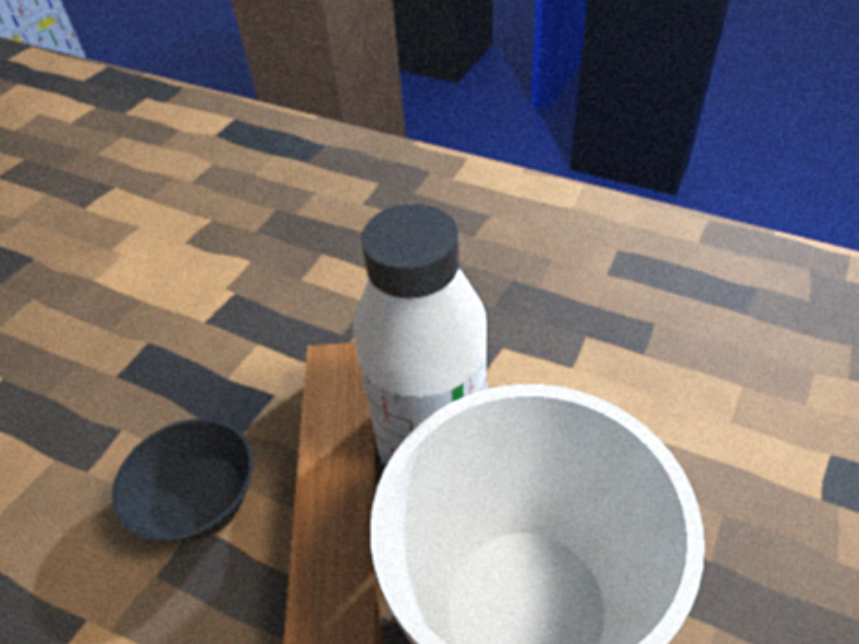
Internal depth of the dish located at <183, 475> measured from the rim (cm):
1.7
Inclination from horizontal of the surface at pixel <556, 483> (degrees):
75
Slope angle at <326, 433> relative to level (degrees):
0
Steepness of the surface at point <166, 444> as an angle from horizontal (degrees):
67
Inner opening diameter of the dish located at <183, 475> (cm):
5.2
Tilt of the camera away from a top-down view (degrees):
42
